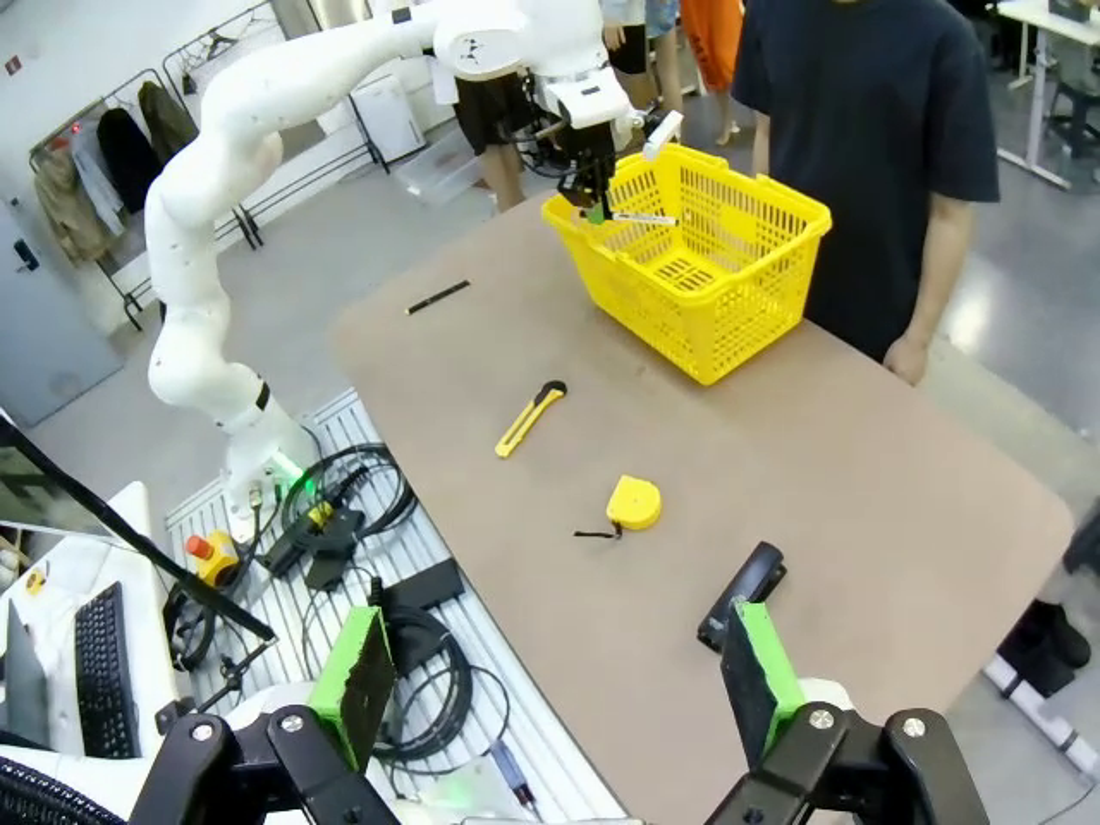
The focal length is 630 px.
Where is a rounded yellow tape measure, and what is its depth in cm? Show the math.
Position in the image: (635, 502)
Edges: (610, 496), (660, 513)
Apparent size = √((660 - 610)² + (513 - 496)²) = 53 px
Actual size ≈ 6.3 cm
Depth = focal length × actual size / apparent size = 630 × 6.3 / 53 = 74.9 cm
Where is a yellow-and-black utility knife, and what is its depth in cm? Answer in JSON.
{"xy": [530, 418], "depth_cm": 86.0}
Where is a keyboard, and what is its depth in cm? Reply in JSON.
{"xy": [103, 660], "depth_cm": 84.7}
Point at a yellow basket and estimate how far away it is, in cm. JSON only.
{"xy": [757, 293], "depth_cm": 71.7}
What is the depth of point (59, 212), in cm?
278.8
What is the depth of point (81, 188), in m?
2.918
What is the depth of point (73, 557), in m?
1.081
